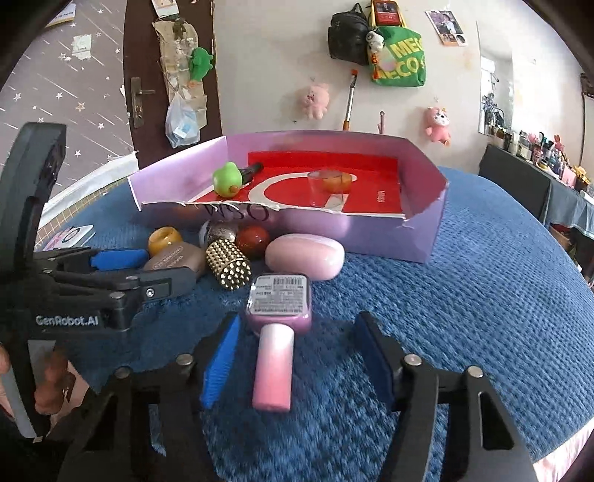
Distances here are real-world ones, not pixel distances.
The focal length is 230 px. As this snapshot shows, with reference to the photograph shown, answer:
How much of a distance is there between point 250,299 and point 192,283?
48 millimetres

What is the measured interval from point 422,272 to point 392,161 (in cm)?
22.2

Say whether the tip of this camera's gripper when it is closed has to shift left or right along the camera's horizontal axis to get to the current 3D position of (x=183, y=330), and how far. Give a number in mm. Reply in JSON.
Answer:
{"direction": "left", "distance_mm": 72}

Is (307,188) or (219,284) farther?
(307,188)

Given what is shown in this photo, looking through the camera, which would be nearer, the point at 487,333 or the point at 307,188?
the point at 487,333

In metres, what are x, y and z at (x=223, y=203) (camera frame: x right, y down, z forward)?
(-0.058, -0.042, 0.169)

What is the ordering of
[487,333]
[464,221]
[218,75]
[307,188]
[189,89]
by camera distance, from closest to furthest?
[487,333], [464,221], [307,188], [189,89], [218,75]

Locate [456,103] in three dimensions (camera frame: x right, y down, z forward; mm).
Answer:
(984, -953, 902)

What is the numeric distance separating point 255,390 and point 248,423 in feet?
0.063

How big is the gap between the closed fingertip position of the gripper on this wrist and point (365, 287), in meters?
0.051

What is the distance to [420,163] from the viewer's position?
19.5cm

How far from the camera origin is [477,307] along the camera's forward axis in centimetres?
12.1

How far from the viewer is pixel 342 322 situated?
12.7cm

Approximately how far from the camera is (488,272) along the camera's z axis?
0.480 ft

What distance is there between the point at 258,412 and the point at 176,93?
1.314 meters

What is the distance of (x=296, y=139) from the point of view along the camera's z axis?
0.335 meters

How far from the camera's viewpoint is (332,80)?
1041 mm

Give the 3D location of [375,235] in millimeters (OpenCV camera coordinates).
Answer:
(55, -15, 155)

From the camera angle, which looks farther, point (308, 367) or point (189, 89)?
point (189, 89)

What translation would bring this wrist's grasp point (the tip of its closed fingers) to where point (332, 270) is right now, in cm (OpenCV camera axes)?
(2.1, -2.8, 1.3)

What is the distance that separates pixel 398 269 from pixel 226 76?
1.653 m

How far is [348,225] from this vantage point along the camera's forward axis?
0.155 m

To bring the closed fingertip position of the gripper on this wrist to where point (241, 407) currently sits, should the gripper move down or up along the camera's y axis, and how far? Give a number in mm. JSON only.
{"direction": "down", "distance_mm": 35}

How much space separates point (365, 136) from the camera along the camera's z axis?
30.0cm

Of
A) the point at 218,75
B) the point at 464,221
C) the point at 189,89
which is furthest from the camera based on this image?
the point at 218,75

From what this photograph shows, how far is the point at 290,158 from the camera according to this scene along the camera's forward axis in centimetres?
35.3

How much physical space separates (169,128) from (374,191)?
3.512ft
